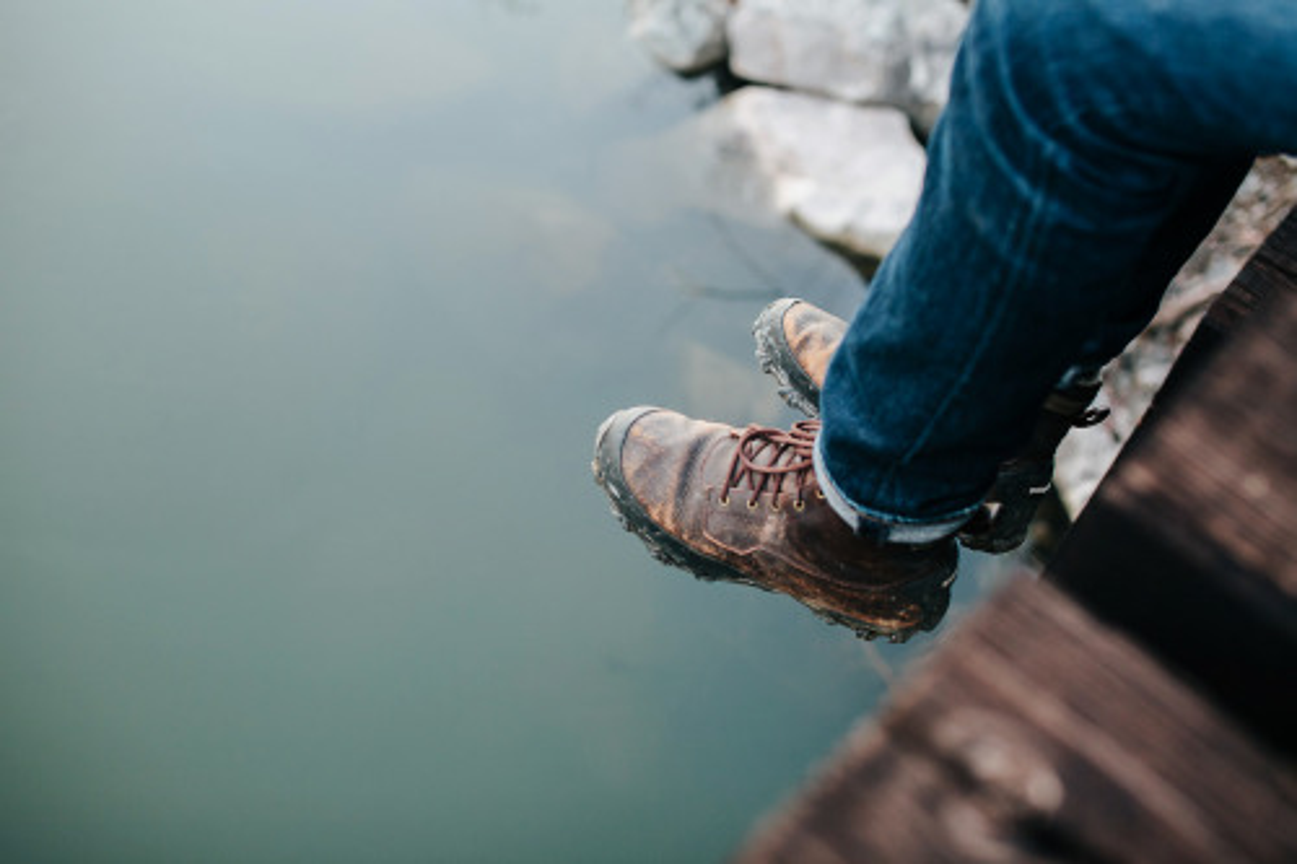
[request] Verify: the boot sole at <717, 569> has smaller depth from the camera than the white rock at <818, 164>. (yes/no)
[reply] yes
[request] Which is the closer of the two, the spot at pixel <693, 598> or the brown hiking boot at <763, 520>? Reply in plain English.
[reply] For the spot at pixel <693, 598> versus the brown hiking boot at <763, 520>, closer to the camera is the brown hiking boot at <763, 520>.
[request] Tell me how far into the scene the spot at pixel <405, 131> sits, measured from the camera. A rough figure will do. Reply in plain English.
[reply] The depth of the spot at pixel <405, 131> is 1392 millimetres.
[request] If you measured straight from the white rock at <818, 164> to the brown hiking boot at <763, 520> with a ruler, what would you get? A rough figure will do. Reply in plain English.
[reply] The direct distance between the white rock at <818, 164> and the brown hiking boot at <763, 520> works out to 662 millimetres.
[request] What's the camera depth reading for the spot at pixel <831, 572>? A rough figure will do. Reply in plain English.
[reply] The depth of the spot at pixel <831, 572> is 851 millimetres.
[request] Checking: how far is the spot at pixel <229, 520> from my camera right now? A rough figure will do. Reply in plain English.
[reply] Seen from the camera, the spot at pixel <229, 520> lies at a depth of 1118 millimetres.
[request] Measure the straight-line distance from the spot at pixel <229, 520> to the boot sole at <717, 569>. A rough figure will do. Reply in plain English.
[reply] The estimated distance from the boot sole at <717, 569> to the spot at pixel <229, 520> is 496 millimetres.
